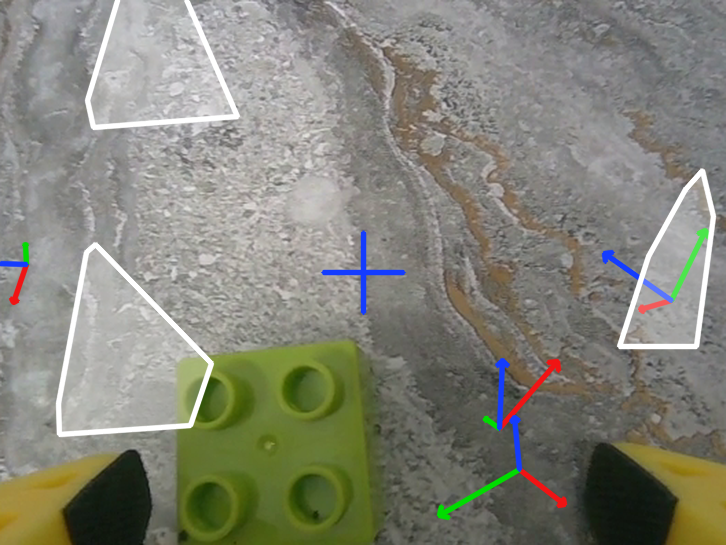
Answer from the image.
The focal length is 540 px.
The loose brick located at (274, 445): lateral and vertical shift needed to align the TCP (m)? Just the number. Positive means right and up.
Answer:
[-0.015, 0.010]
